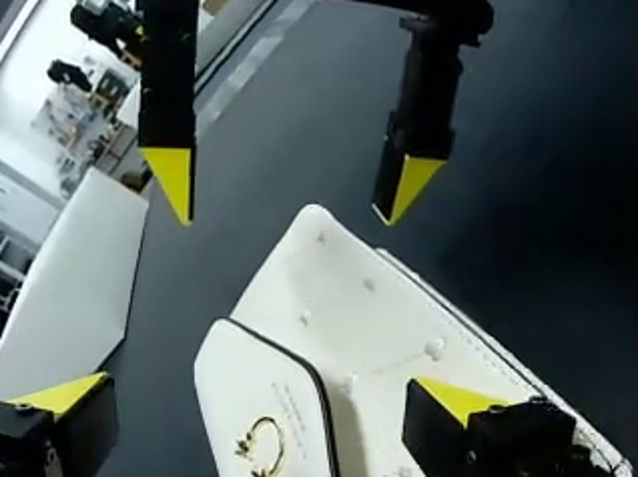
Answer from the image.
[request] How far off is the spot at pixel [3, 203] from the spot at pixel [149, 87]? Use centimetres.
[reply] 516.6 cm
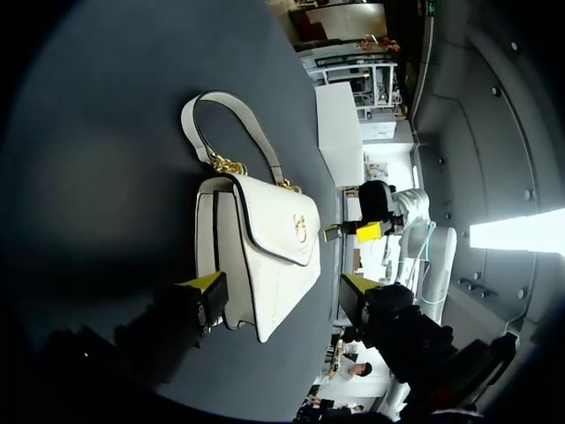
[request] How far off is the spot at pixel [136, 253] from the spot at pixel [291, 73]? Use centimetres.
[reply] 49.3 cm
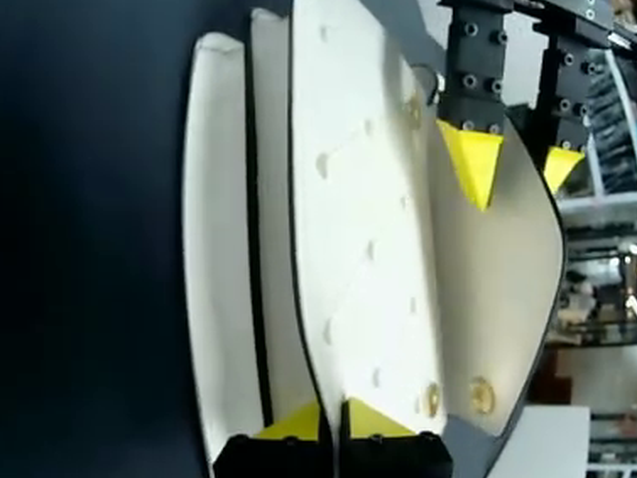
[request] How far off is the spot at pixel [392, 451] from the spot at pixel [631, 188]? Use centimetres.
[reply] 257.5 cm
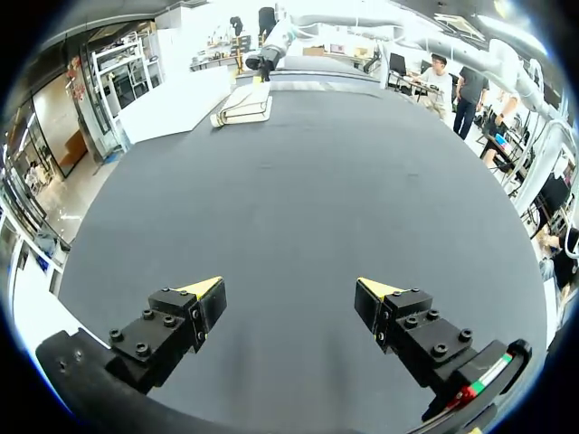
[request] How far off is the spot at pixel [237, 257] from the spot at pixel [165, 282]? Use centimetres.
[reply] 11.5 cm
